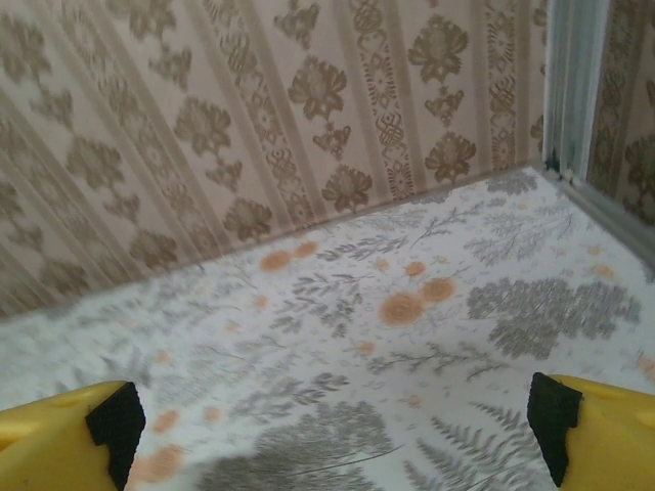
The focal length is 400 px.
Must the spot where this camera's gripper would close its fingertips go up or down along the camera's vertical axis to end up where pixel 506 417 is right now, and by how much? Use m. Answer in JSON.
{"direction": "down", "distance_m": 0.085}

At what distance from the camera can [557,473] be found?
8.5 cm

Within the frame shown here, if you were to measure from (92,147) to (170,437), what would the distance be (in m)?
0.34

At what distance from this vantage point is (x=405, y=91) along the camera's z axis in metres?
0.47

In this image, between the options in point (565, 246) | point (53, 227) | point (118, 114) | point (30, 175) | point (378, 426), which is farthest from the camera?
point (53, 227)

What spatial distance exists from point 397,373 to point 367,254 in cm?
16.1

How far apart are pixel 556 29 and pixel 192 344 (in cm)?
51.7

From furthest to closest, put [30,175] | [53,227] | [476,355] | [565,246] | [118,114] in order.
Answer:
[53,227] > [30,175] > [118,114] > [565,246] > [476,355]

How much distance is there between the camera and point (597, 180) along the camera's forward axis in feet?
1.64

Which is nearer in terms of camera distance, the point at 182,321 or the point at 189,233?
the point at 182,321

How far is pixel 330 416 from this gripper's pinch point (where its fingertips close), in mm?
243

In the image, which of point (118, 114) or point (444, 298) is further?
point (118, 114)

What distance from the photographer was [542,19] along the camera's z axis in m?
0.44

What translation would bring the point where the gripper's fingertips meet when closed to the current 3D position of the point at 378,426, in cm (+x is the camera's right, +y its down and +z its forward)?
(3.4, 10.0, 20.5)

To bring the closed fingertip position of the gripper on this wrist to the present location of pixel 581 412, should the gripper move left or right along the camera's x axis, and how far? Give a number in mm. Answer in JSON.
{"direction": "right", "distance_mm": 47}

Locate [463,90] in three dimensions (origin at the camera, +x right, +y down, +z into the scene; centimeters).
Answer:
(15.8, -18.5, 47.4)

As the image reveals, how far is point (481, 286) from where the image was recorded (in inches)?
14.71

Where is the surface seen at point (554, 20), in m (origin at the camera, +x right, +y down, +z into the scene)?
(0.242, -0.243, 0.427)

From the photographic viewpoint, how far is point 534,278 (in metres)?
0.36

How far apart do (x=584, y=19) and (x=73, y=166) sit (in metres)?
0.59

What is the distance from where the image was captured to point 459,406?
11.51 inches

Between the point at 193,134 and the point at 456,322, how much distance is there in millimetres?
357

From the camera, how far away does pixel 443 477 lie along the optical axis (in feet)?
0.85

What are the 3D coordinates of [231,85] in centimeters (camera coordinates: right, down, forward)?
(-11.0, -17.8, 44.2)

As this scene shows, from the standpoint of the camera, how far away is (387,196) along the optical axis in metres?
0.55

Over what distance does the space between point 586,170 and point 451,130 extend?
17.8 centimetres

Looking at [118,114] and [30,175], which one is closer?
[118,114]
